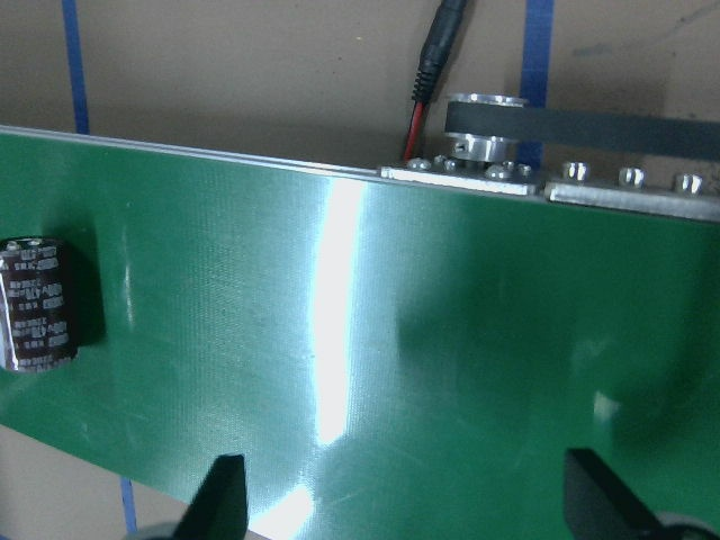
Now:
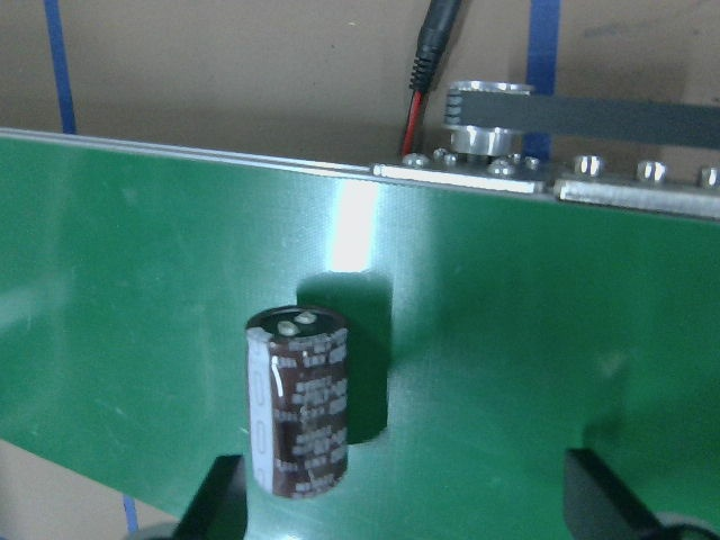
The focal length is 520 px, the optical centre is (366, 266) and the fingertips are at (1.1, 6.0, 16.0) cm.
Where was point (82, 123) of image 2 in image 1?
[95, 125]
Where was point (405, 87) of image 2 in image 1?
[408, 98]
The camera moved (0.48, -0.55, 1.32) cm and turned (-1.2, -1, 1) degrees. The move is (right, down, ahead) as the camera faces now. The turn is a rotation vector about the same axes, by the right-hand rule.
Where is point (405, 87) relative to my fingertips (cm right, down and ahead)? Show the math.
In image 1: (408, 98)
Lens distortion: small
Without the rotation = (408, 98) rotated by (1.2, 1, -1) degrees = (414, 85)
Disparity in x = 414 - 405 = 9 px, too small to triangulate
Depth ~ 20.7 cm
Right of the camera = (x - centre x) * depth / focal length = (405 - 366) * 20.7 / 520 = 1.6 cm
Down from the camera = (y - centre y) * depth / focal length = (87 - 266) * 20.7 / 520 = -7.1 cm
Offset = (right, down, depth) - fingertips = (1.6, -7.1, 20.7) - (1.1, 6.0, 16.0) = (0.5, -13.1, 4.7) cm
Between the fingers? no
